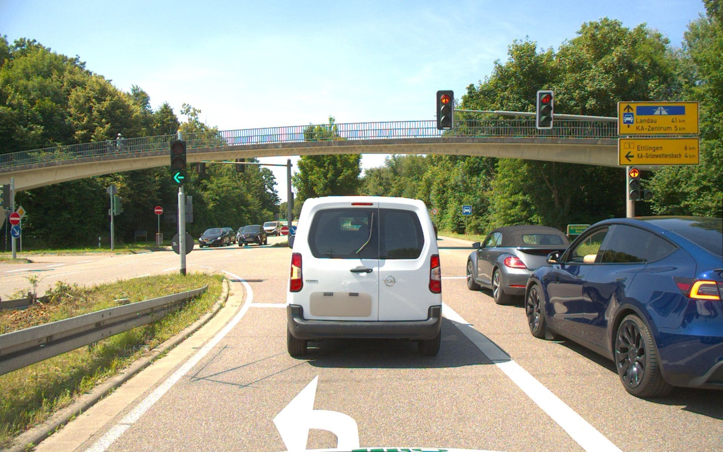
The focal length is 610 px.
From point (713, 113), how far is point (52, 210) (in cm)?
4939

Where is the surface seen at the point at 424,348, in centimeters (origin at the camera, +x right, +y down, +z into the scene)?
(65, 139, 701)

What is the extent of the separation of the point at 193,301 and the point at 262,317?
5.01ft

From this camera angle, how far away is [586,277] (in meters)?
7.01

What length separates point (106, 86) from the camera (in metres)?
59.0

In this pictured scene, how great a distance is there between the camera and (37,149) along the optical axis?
52.7m

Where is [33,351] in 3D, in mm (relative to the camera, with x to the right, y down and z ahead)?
(-2825, 1045, 5141)

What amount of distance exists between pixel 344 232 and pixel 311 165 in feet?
139

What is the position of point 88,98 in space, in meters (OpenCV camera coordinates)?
(-26.71, -11.30, 58.26)

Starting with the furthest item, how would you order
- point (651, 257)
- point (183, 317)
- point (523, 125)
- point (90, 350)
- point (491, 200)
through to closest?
point (491, 200), point (523, 125), point (183, 317), point (90, 350), point (651, 257)

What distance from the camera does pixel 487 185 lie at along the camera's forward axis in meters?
57.2

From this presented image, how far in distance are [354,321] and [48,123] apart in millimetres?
57992

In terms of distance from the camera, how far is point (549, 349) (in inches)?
298

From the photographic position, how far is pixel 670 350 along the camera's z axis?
5.01 metres

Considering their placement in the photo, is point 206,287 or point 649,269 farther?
point 206,287

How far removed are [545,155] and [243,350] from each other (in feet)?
100

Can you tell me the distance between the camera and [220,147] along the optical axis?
39334 millimetres

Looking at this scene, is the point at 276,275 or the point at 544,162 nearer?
the point at 276,275

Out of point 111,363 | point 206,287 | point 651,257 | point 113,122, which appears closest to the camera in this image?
point 651,257

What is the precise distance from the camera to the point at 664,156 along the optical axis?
75.0ft

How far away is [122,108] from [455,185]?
33.8 m

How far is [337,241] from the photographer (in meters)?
7.12

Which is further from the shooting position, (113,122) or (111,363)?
(113,122)
